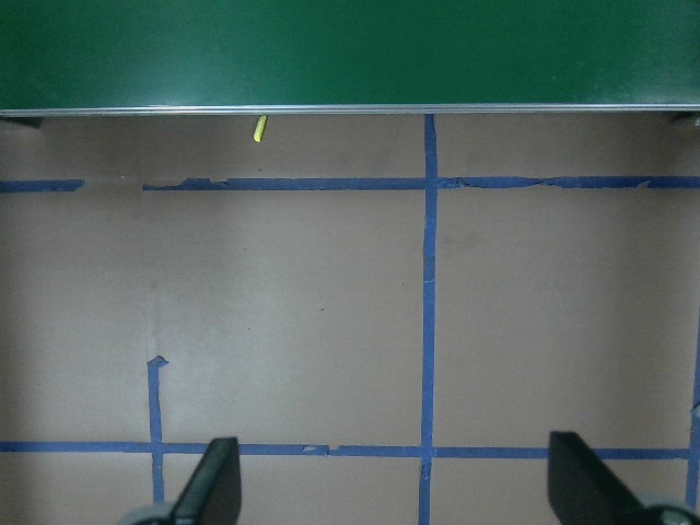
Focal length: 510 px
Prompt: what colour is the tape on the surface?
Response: the tape is blue.

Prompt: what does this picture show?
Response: it shows a robot gripper's view of a tan surface with blue tape lines, a green panel along the top and a little yellow piece near it.

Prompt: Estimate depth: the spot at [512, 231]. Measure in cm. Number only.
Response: 43.9

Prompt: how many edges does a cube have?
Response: a cube has 12 edges.

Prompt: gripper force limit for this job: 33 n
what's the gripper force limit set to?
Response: it's set to 33 n.

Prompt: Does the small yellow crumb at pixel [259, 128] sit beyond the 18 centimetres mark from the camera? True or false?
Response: true

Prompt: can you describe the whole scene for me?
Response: a tan surface is marked off with strips of blue tape that form a rough grid, with some gaps and torn bits. a wide green panel with a metallic edge runs across the top, and a small yellow piece sits just below it. two dark gripper fingers poke in from the bottom.

